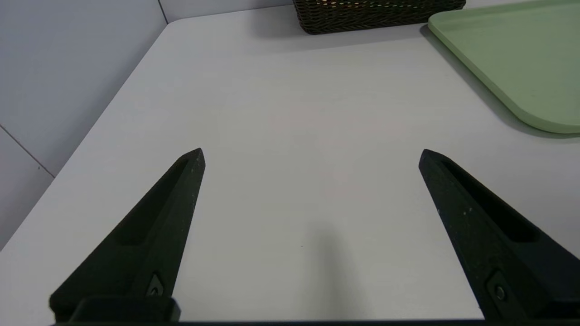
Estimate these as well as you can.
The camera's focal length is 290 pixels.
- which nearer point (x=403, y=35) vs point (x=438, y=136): Point (x=438, y=136)
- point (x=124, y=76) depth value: 42.3 cm
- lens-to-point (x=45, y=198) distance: 25.5 cm
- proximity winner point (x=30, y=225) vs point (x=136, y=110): Point (x=30, y=225)
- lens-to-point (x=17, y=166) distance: 25.6 cm
